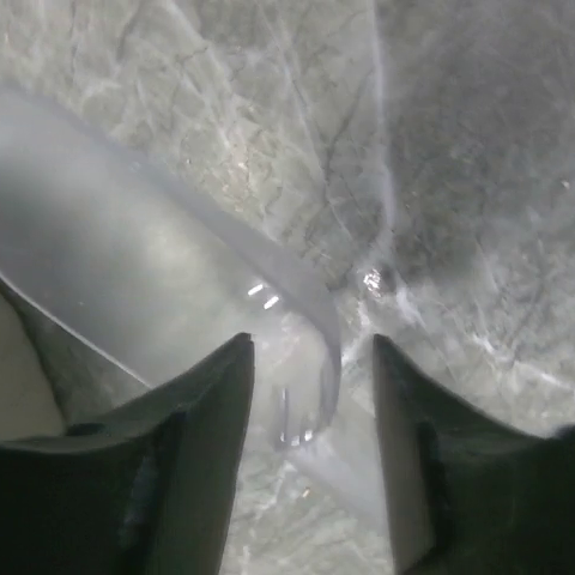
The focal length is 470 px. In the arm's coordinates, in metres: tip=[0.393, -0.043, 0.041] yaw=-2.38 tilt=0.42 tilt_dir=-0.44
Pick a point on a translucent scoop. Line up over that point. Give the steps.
Translucent scoop: pixel (126, 256)
Where the gripper would land: (326, 303)
Gap right in the picture: about -0.075 m
Gap up in the picture: about 0.014 m
Picture right, in the arm's axes = (cos(yaw), sin(yaw)) = (cos(-2.38), sin(-2.38)) = (-0.724, -0.690)
Picture up, in the arm's axes = (-sin(yaw), cos(yaw)) = (0.690, -0.724)
Move = gap right * picture right + gap up * picture up = -0.075 * (-0.724, -0.690) + 0.014 * (0.690, -0.724) = (0.064, 0.042) m
New position = tip + move = (0.393, -0.043) + (0.064, 0.042) = (0.457, -0.001) m
Distance to move = sqrt(0.064^2 + 0.042^2) = 0.077 m
Lined up before moving (within 0.02 m)? 0.077 >= 0.02, so no
